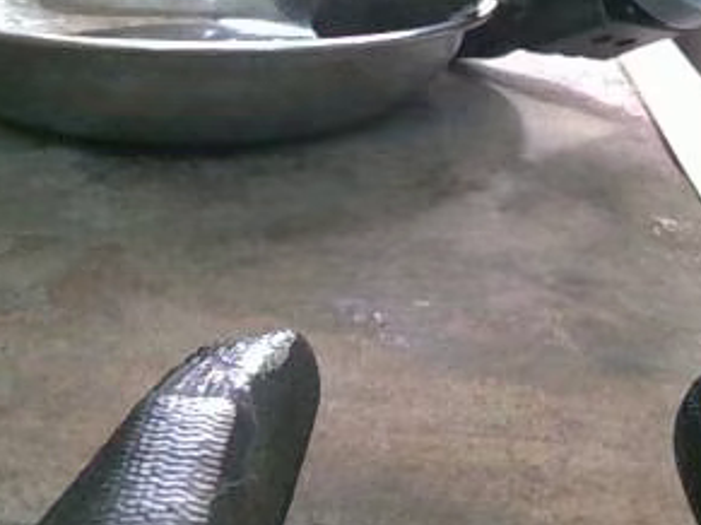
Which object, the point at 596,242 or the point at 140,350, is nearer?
the point at 140,350

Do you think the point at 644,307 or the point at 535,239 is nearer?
the point at 644,307

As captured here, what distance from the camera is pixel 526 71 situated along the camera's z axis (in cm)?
30.8

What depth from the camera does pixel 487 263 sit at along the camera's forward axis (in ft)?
0.613

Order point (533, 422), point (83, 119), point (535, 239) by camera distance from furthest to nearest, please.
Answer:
point (83, 119) > point (535, 239) > point (533, 422)

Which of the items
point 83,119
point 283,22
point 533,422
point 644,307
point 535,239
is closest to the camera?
point 533,422

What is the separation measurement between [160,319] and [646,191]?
0.119 meters

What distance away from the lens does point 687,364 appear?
15.6 cm

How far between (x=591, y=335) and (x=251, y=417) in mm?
93

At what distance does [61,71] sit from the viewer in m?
0.206

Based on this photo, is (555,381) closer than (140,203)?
Yes

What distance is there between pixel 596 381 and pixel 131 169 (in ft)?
0.391

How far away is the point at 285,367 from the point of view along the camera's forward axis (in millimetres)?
103

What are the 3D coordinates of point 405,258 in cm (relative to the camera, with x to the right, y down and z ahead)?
(1.1, -0.1, 18.7)

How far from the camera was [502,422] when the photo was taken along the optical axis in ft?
0.463

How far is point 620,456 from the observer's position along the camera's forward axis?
134 mm

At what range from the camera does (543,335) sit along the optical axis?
16.3 cm

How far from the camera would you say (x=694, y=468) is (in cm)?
10.4

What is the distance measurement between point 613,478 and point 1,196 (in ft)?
0.452

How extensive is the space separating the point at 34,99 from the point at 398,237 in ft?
0.284

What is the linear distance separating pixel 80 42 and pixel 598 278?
0.112 metres

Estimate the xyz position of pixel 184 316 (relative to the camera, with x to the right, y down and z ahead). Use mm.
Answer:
(-27, 9, 166)

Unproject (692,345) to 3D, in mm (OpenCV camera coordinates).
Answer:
(58, 14, 161)
